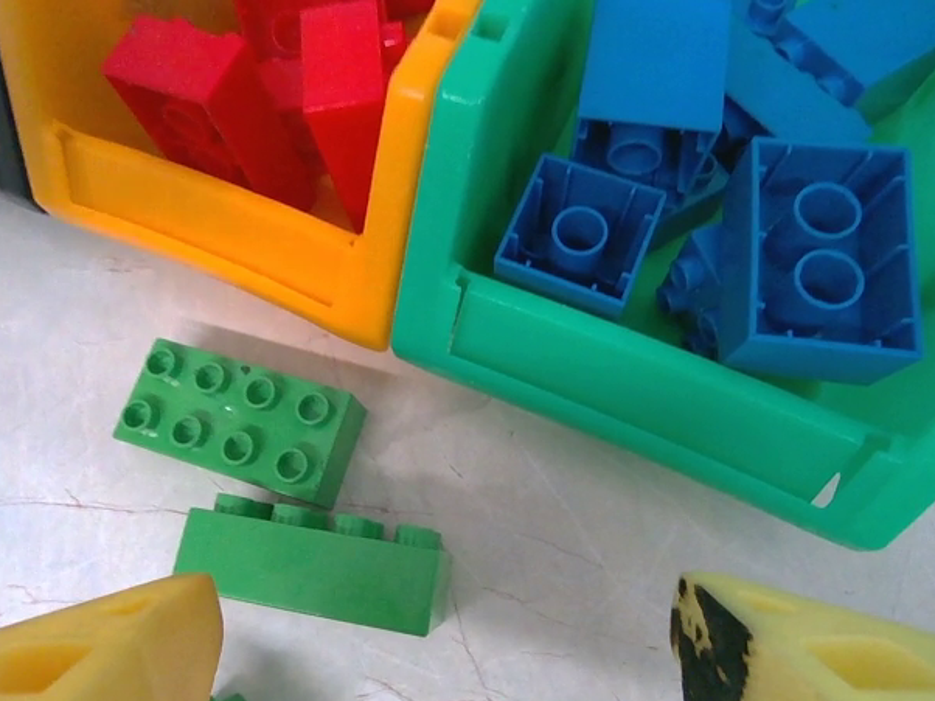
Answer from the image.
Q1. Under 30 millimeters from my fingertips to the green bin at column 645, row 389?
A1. no

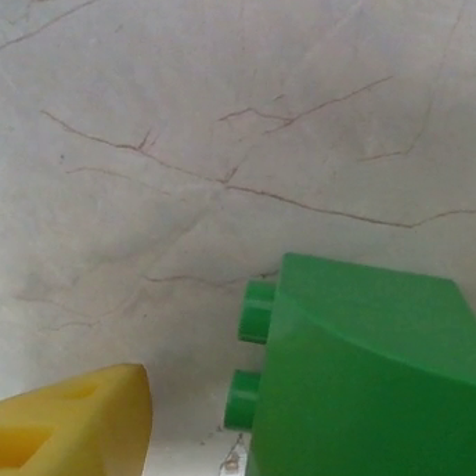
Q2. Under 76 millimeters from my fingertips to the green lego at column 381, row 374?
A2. yes

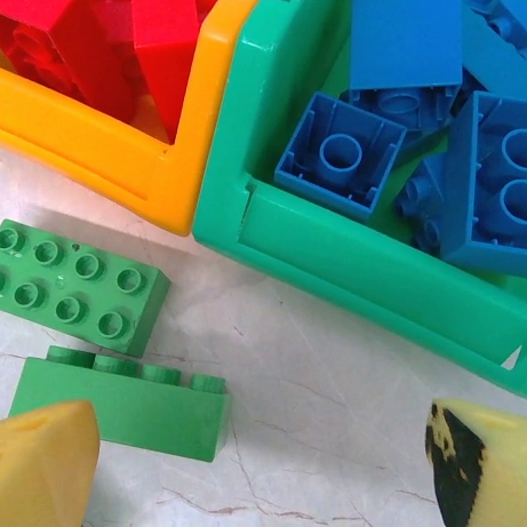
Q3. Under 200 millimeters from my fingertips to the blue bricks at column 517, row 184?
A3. yes

